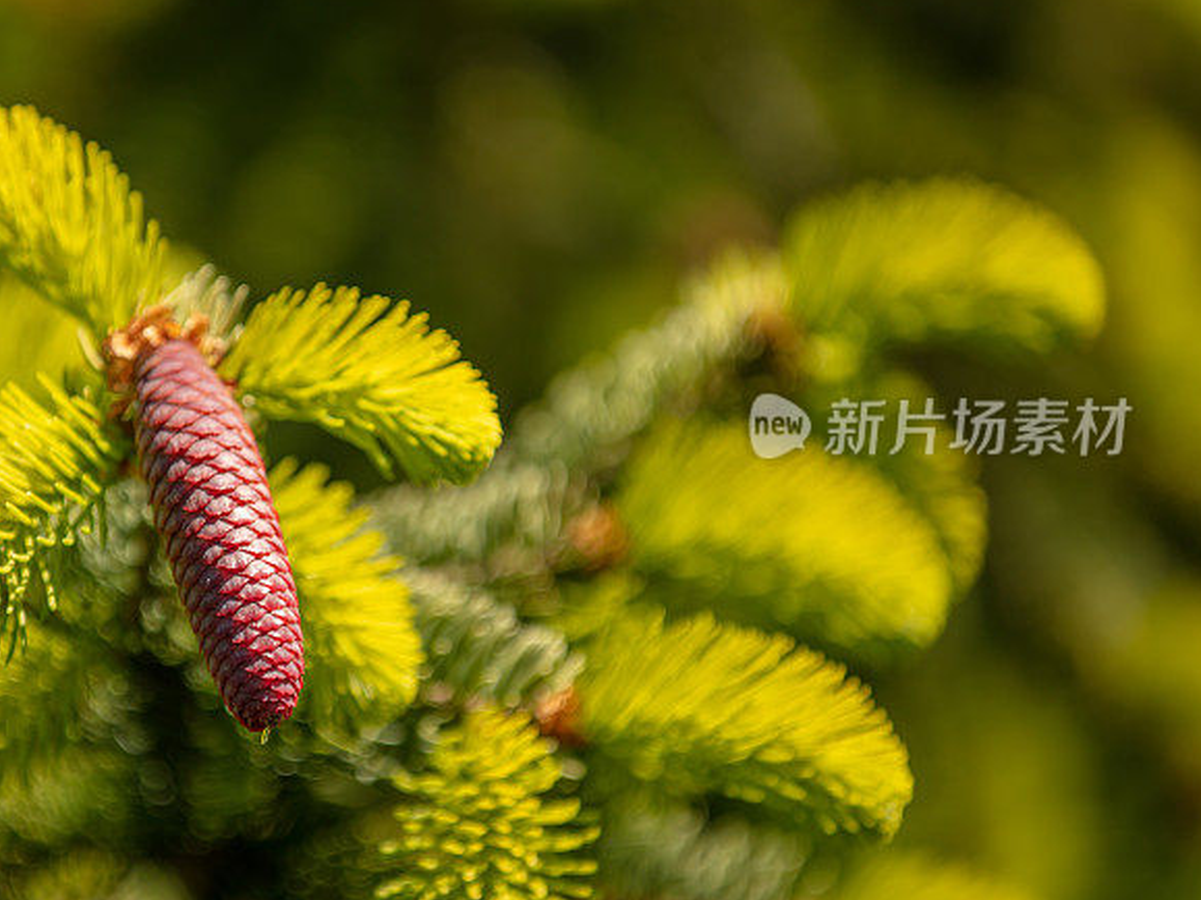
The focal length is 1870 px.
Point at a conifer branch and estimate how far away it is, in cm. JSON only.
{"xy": [743, 720], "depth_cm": 26.1}
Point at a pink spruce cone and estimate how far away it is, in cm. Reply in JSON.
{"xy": [220, 529], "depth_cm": 23.1}
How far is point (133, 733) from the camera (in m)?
0.267
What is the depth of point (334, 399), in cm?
25.3
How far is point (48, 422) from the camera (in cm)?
24.4
